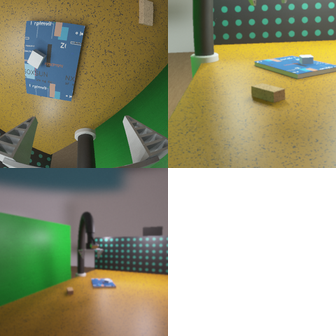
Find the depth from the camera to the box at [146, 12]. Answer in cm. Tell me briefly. Looks like 17.6 centimetres.
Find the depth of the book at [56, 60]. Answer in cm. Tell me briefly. Looks like 24.2 centimetres.
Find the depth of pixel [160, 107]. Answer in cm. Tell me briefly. Looks like 49.8 centimetres.
